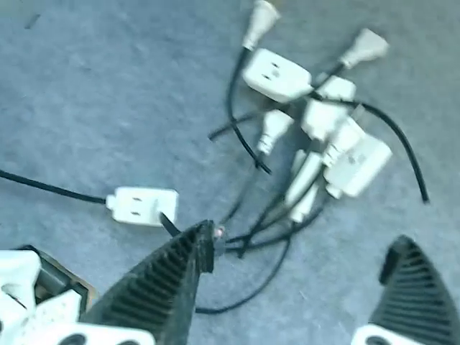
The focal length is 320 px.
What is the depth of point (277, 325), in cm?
28.5
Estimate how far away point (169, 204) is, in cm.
27.1
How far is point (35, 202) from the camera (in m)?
0.292
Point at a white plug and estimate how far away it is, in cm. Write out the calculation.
Position in the image: (139, 206)
Opposite edges: (106, 204), (175, 208)
Apparent size = sqrt((175 - 106)**2 + (208 - 204)**2) = 69 px
Actual size ~ 5.9 cm
Depth = focal length * actual size / apparent size = 320 * 5.9 / 69 = 27.4 cm
